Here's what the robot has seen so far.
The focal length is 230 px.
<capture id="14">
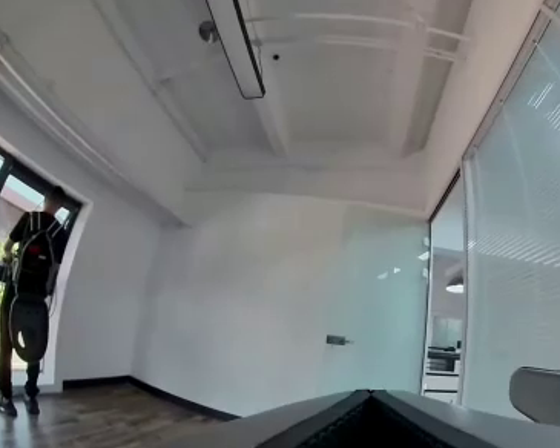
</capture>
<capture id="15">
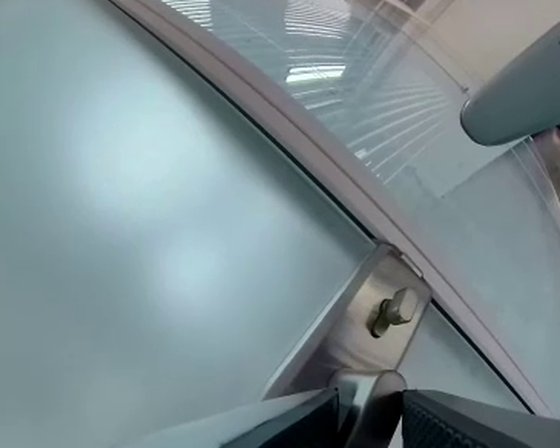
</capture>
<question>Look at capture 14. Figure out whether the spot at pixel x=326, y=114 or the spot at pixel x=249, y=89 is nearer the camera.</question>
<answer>The spot at pixel x=249, y=89</answer>
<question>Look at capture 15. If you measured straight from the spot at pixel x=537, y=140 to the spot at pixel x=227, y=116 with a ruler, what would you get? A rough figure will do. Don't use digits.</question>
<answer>Fourteen feet</answer>
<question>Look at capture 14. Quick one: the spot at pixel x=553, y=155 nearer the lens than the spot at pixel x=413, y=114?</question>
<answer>Yes</answer>
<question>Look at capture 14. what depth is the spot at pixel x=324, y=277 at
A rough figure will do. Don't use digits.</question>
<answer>Seven feet</answer>
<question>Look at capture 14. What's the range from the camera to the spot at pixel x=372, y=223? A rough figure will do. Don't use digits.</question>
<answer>Seven feet</answer>
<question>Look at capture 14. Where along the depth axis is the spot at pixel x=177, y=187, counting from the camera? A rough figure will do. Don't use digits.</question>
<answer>Eleven feet</answer>
